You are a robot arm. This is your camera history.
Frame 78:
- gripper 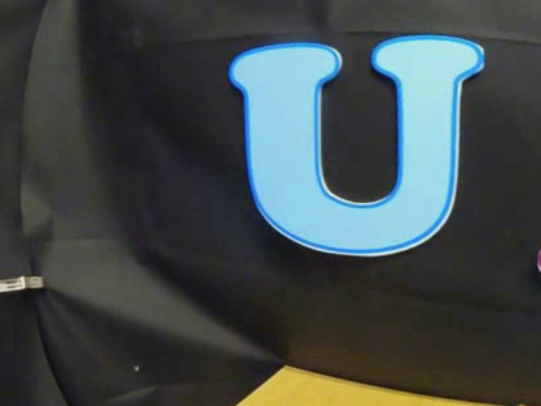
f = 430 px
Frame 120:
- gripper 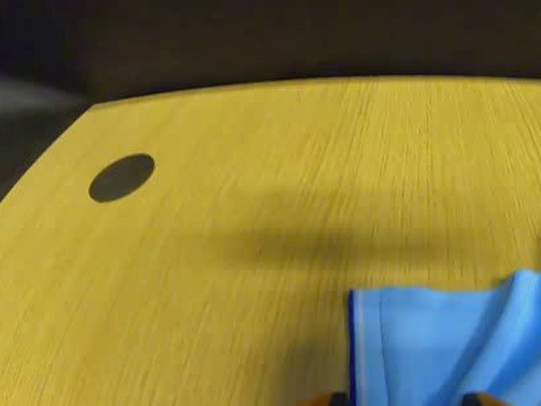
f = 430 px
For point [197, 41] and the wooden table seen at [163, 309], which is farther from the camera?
Point [197, 41]
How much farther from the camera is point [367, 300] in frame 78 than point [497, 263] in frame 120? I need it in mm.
420 mm
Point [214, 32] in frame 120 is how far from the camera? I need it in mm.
296 mm
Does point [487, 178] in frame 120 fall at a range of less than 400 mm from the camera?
Yes
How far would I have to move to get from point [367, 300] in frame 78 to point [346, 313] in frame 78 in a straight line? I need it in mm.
51 mm
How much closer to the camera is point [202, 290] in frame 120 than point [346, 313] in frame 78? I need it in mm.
416 mm
